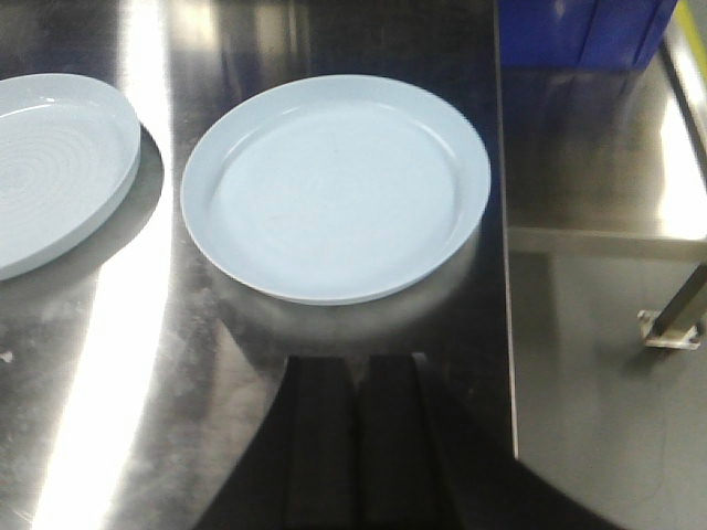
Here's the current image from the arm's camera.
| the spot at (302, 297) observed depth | 28.0 cm |
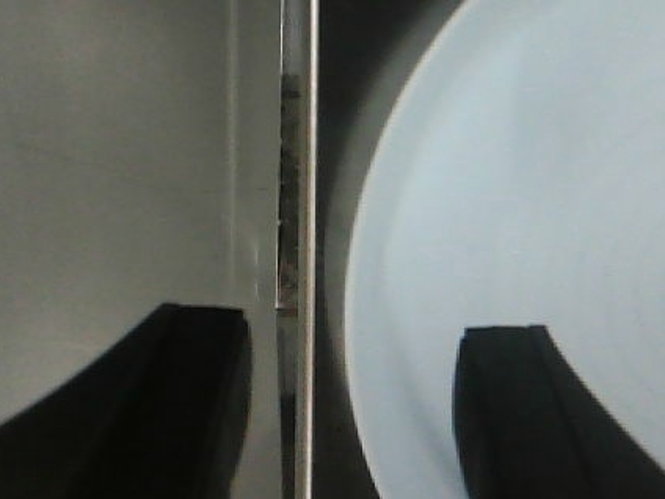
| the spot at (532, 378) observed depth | 9.9 cm |
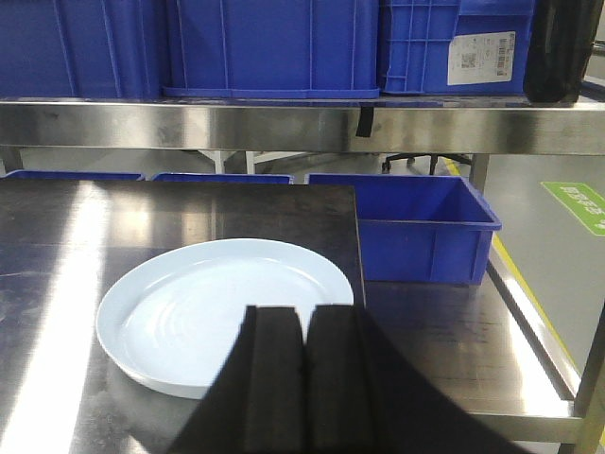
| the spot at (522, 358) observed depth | 90.4 cm |
